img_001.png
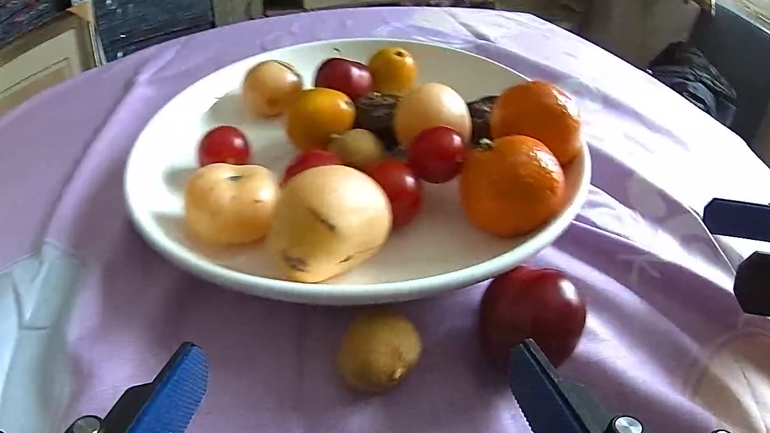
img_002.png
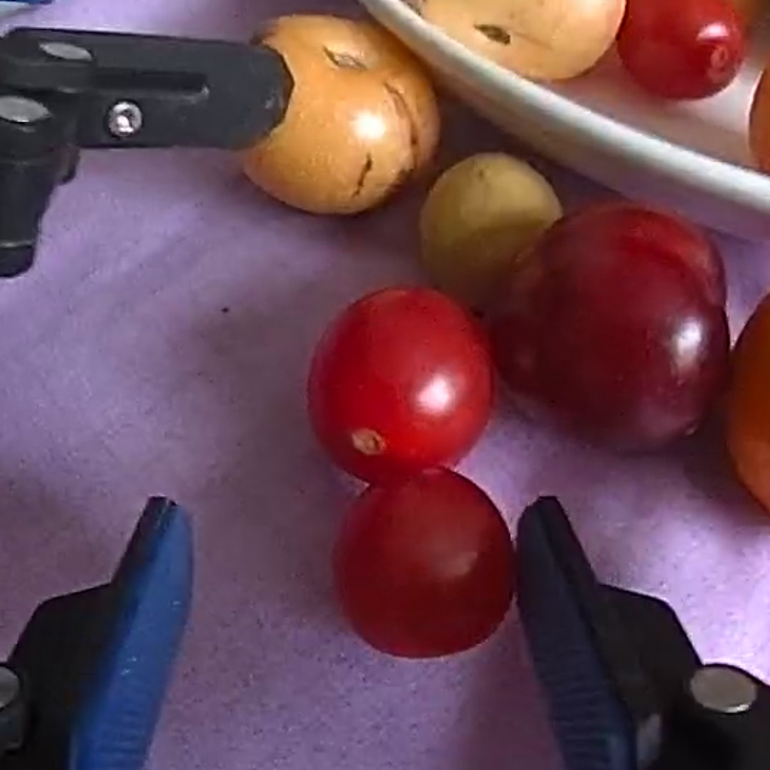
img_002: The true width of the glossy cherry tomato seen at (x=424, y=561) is 2.5 centimeters.
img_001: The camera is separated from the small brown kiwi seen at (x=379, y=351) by 12.5 centimeters.
